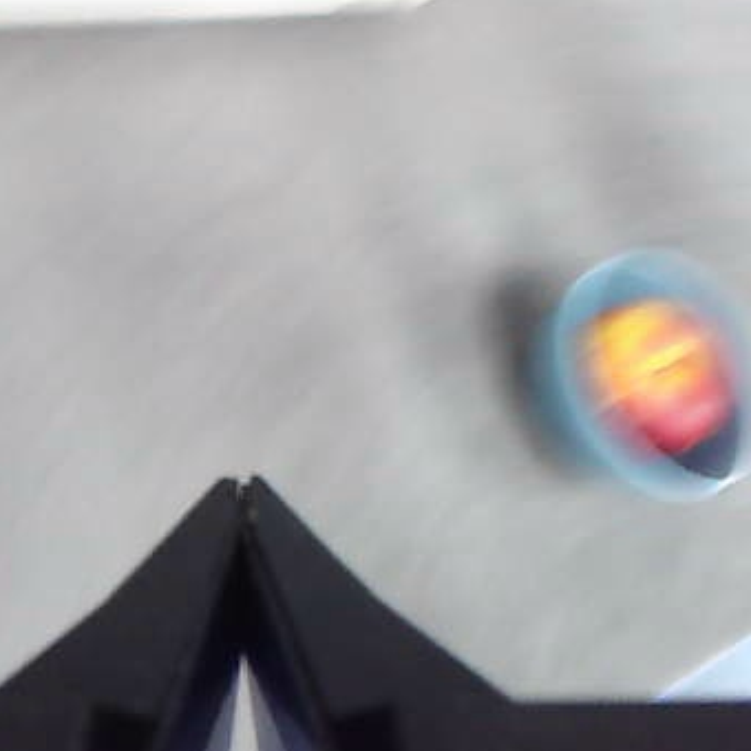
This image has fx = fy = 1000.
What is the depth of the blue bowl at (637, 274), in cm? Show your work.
Physical size: about 11.8 cm
Edges: (583, 275), (719, 489)
Size in the image = sqrt((719 - 583)^2 + (489 - 275)^2) = 254 px
Distance from the camera = focal length * physical size / size in the image = 1000 * 11.8 / 254 = 46.5 cm
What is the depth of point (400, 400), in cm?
47.7
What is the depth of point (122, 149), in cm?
45.8
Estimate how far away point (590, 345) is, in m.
0.487
